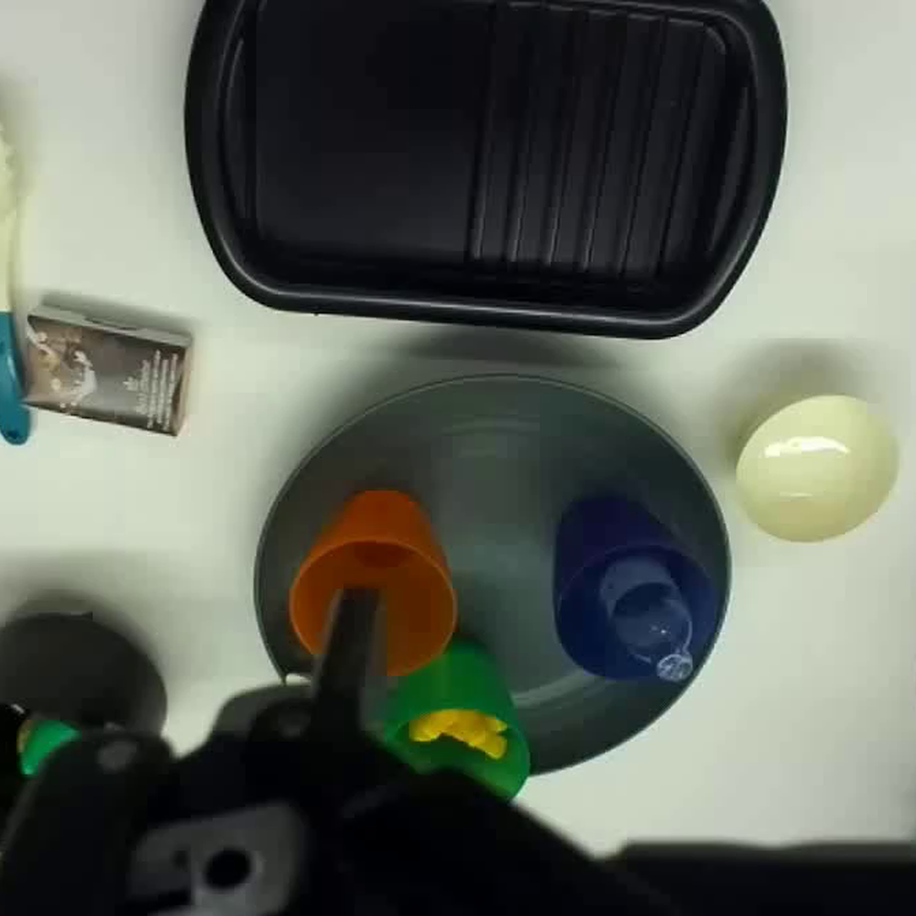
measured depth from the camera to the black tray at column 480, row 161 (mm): 450
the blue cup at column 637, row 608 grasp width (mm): 73
